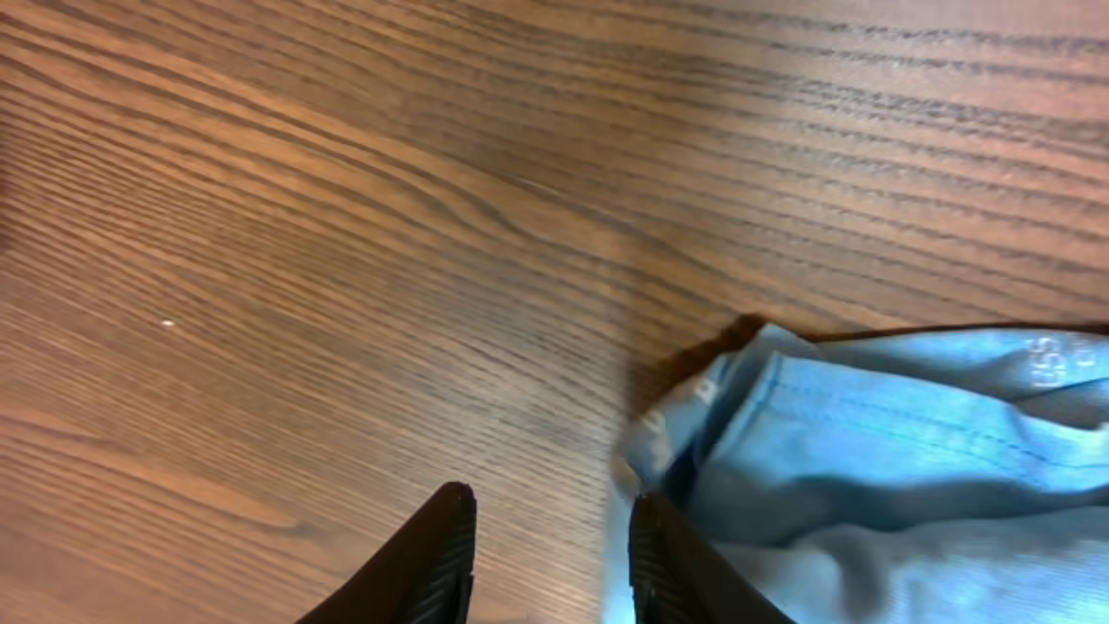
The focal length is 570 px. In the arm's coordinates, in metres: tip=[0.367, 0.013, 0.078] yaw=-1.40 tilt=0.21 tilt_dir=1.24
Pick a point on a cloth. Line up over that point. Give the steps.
Cloth: pixel (879, 465)
Going straight down, the gripper lands at: (604, 327)
Offset right in the image ≈ 0.084 m
Offset up in the image ≈ -0.034 m
Image right, in the arm's axes = (cos(yaw), sin(yaw)) = (cos(-1.40), sin(-1.40)) = (0.170, -0.985)
Image up, in the arm's axes = (-sin(yaw), cos(yaw)) = (0.985, 0.170)
Move = offset right * image right + offset up * image up = 0.084 * (0.170, -0.985) + (-0.034) * (0.985, 0.170) = (-0.019, -0.089) m
New position = tip + move = (0.367, 0.013) + (-0.019, -0.089) = (0.348, -0.076) m
Length of the move = sqrt((-0.019)^2 + (-0.089)^2) = 0.091 m
Lined up before moving (within 0.02 m)? 0.091 >= 0.02, so no
